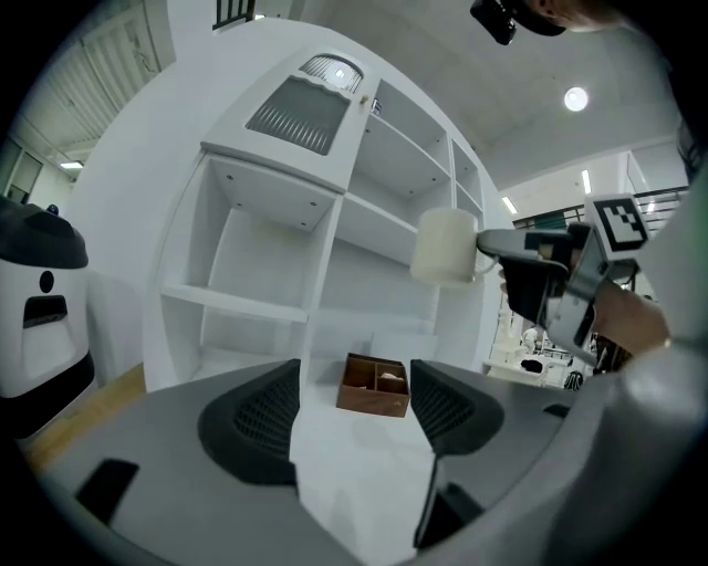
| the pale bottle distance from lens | Can't see any pale bottle |
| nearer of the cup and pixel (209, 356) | The cup |
